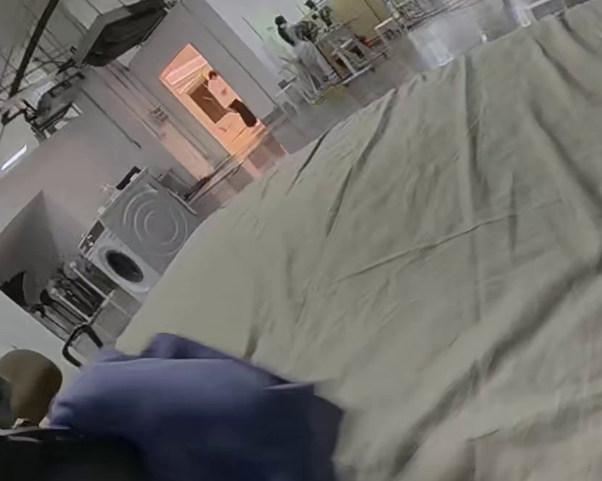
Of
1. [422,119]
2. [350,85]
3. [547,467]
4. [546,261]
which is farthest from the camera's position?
[350,85]

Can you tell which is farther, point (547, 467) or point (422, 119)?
point (422, 119)

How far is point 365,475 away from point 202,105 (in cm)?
815.0

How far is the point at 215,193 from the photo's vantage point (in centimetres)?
610.6

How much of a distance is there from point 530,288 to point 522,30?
32.13 inches

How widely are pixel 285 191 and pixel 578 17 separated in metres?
0.73

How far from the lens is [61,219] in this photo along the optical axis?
264.15 inches

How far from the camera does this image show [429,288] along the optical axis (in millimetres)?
332

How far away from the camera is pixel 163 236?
9.407 feet

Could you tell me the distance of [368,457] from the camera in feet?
0.79

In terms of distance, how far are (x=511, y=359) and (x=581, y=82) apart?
0.42 metres

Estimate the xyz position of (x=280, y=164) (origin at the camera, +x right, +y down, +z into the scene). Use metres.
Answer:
(-0.065, -0.229, 1.245)

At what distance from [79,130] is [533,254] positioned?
28.349 ft

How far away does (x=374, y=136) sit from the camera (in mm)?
785

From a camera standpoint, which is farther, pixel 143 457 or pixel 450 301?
pixel 450 301

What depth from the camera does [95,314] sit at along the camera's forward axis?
21.564 feet

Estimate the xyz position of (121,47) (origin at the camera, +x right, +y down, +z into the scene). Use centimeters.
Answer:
(-319.2, -352.4, 658.3)

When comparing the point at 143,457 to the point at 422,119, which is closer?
the point at 143,457

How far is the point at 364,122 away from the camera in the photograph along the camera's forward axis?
945mm

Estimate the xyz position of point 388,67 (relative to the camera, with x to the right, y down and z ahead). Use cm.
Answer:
(94.4, -211.1, 469.8)

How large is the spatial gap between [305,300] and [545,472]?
0.34 meters

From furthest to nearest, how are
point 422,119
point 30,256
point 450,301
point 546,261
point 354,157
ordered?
point 30,256
point 354,157
point 422,119
point 450,301
point 546,261

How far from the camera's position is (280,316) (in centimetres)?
48.2
